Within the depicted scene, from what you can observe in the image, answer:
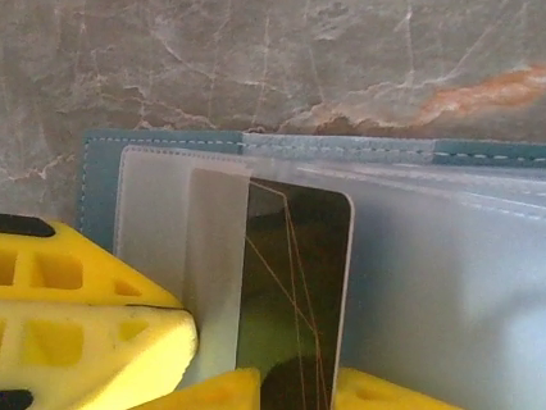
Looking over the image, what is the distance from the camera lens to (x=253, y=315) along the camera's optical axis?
102 mm

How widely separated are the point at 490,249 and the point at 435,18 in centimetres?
4.2

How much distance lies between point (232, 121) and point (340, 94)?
2.8cm

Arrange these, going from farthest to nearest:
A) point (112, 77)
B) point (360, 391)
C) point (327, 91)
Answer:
1. point (112, 77)
2. point (327, 91)
3. point (360, 391)

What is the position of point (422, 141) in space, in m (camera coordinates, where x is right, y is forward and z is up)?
(0.027, 0.090, 0.012)

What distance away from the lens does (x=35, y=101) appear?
162 millimetres

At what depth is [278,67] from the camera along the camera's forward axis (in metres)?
0.11

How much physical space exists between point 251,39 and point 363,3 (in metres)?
0.03

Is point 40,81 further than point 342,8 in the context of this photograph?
Yes

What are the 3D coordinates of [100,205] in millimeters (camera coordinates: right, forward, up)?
(-49, 144, 0)

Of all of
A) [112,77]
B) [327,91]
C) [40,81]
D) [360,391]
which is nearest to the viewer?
[360,391]

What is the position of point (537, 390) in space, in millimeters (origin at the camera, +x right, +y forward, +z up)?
(41, 76, -29)

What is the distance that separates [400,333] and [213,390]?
0.04 metres

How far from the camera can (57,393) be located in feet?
0.28

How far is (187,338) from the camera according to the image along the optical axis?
4.27 inches

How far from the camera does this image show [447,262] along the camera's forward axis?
0.276 ft

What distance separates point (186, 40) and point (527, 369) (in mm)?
101

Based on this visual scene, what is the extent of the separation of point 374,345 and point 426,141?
3.9 cm

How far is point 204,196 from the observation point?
0.382ft

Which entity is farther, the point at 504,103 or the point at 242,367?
the point at 242,367

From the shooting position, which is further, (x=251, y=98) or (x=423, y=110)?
(x=251, y=98)

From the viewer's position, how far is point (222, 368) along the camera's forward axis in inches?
4.37

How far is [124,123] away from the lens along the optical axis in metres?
0.14
